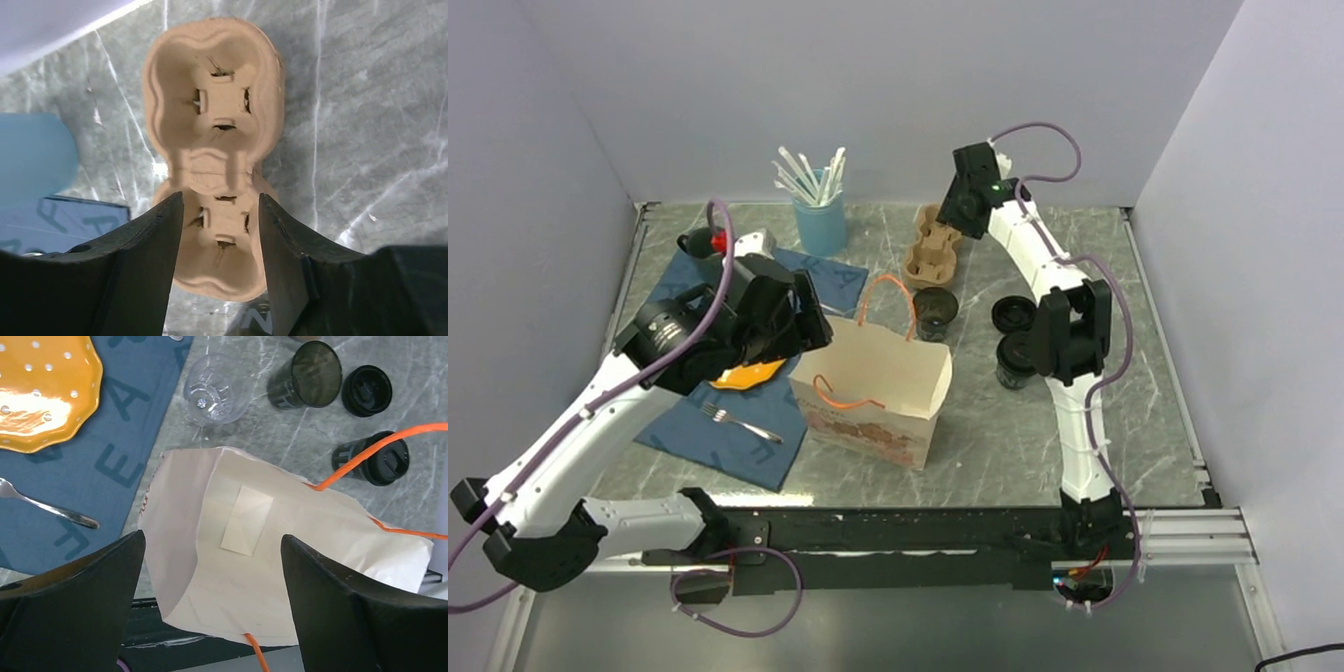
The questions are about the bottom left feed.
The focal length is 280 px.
Need depth of the orange plate at pixel (41, 396) from the camera.
a) 59.0 centimeters b) 19.2 centimeters c) 33.6 centimeters
=> c)
What's the depth to the small black lidded cup at pixel (379, 462)?
a) 22.5 centimeters b) 42.1 centimeters
=> b)
From the tips of the fingers, how far forward along the approach axis is the open dark cup at pixel (307, 375)?
a) 36.6 centimeters b) 56.8 centimeters
=> a)
For alignment with the orange plate at pixel (41, 396), is a left correction of the hand required?
a) No b) Yes
=> b)
